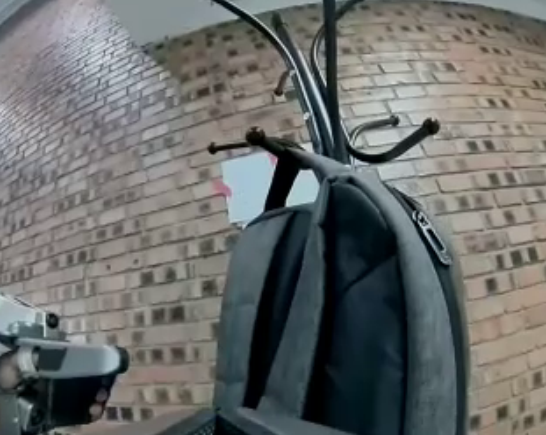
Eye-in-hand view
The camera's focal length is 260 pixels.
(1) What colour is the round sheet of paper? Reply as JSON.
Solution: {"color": "white", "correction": "the paper has straight edges and is not round"}
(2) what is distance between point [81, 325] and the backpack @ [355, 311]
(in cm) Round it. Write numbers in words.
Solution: ninety-four centimetres
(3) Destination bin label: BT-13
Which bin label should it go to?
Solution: BT-13
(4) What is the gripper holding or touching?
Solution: I can't see the gripper clearly holding or touching anything.
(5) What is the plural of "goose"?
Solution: Geese
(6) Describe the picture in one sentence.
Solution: A grey backpack hangs on a dark coat stand in front of a brick wall, with part of a hand and a silver and black device at the lower left.
